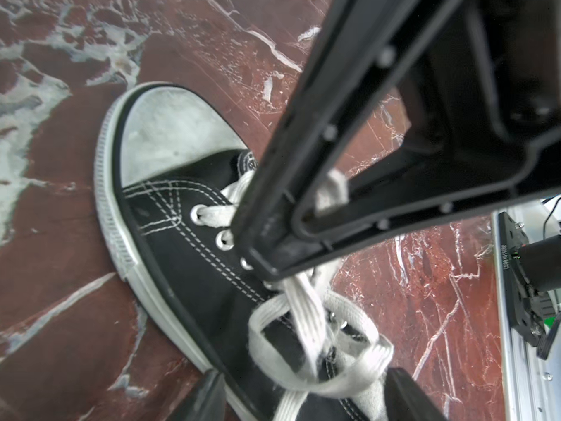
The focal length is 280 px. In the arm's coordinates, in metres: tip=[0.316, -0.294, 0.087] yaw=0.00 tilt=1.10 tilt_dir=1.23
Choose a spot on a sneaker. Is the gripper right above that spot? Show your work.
Sneaker: at (170, 258)
Going straight down, the gripper lands at: (249, 383)
Offset right in the image ≈ -0.045 m
Offset up in the image ≈ 0.047 m
Image right, in the arm's axes = (cos(yaw), sin(yaw)) = (cos(0.00), sin(0.00)) = (1.000, 0.000)
Image up, in the arm's axes = (-sin(yaw), cos(yaw)) = (0.000, 1.000)
Move = offset right * image right + offset up * image up = -0.045 * (1.000, 0.000) + 0.047 * (0.000, 1.000) = (-0.045, 0.047) m
Goal = tip + move = (0.316, -0.294) + (-0.045, 0.047) = (0.271, -0.247) m
Length of the move = sqrt((-0.045)^2 + 0.047^2) = 0.065 m
Lined up (within 0.02 m)? 0.065 >= 0.02, so no
